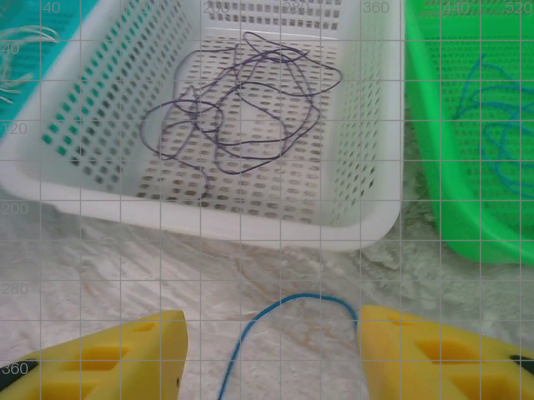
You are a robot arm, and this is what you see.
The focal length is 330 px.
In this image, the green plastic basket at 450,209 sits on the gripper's right.
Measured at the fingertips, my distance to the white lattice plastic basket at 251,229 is 9 cm.
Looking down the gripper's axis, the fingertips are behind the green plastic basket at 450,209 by 11 cm.
